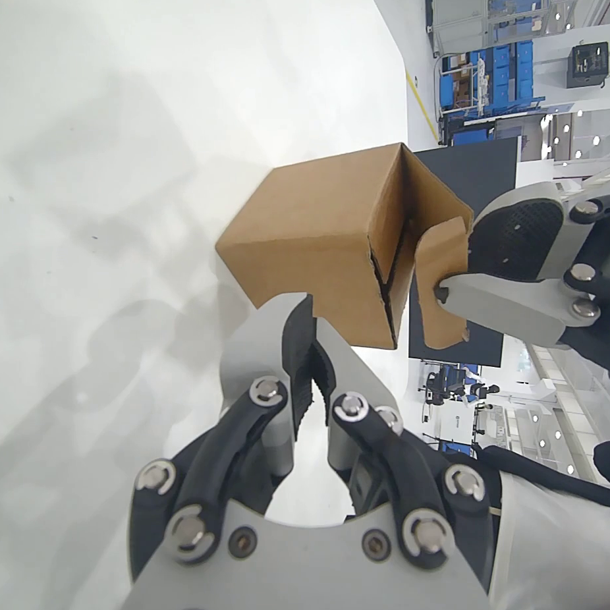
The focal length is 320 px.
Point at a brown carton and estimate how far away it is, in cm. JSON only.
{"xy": [338, 228], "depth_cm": 14.0}
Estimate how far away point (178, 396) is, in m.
0.149
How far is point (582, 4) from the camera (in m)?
4.251
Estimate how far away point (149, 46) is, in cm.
12.5
